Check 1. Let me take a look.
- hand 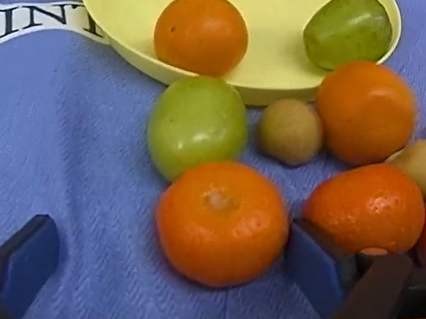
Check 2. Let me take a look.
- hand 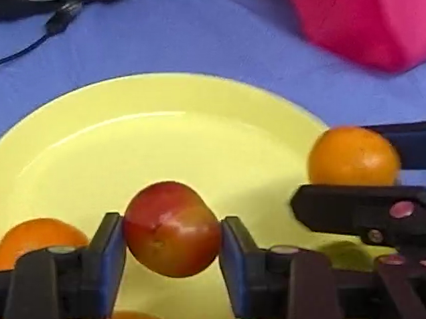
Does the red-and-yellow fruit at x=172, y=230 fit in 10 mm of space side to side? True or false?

false

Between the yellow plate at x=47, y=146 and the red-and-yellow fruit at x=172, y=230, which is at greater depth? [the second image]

the yellow plate

